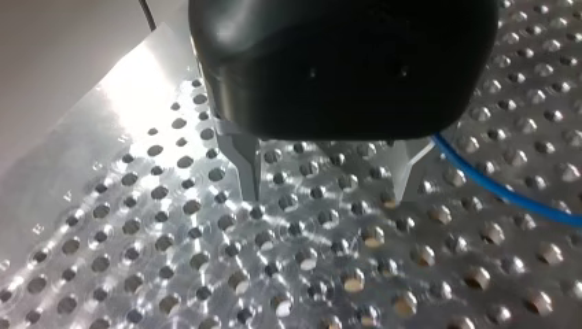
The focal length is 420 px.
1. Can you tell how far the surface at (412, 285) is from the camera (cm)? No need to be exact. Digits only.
16
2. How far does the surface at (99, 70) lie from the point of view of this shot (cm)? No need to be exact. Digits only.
27
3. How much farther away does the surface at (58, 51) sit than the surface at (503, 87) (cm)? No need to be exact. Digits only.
9
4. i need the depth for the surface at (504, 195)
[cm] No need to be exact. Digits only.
17
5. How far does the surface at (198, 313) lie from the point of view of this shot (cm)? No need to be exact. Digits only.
16
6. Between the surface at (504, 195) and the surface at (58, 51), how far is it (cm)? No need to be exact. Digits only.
30
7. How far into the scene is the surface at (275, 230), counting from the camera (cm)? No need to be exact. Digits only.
18
